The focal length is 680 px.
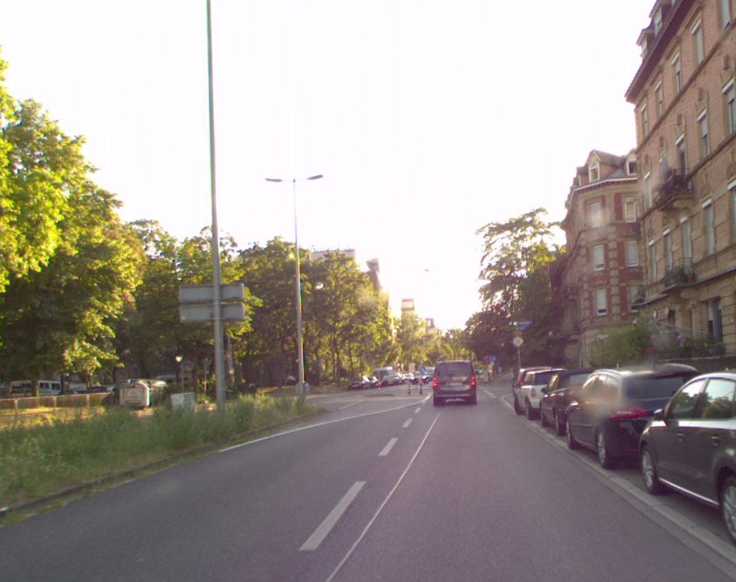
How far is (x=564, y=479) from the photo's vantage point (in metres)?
8.91

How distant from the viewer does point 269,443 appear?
51.0 feet

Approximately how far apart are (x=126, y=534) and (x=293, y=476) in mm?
3820

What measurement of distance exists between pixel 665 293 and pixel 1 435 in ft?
86.2

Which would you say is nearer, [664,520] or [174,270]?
[664,520]

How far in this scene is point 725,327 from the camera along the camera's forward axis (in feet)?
80.1

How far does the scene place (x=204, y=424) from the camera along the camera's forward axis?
574 inches

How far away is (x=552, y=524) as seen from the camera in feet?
20.8

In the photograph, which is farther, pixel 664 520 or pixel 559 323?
pixel 559 323

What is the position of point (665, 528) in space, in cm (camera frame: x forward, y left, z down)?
(601, -283, 222)

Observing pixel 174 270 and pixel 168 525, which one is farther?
pixel 174 270

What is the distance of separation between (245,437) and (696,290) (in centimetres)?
1989

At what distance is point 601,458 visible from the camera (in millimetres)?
9639

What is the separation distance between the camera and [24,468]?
9.48 metres

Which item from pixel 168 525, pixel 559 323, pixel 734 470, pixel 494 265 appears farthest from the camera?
pixel 494 265

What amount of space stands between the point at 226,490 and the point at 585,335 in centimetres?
5113

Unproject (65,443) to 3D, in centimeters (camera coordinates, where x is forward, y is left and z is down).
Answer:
(1117, 472, 242)

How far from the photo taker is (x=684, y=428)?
6315 millimetres

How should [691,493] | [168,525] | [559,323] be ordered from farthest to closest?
[559,323] → [168,525] → [691,493]

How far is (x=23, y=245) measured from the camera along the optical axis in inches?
1195

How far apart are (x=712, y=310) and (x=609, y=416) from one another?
2009 centimetres

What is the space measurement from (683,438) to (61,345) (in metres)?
34.4

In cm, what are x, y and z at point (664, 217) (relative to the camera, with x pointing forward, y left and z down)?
(2981, -1337, -321)
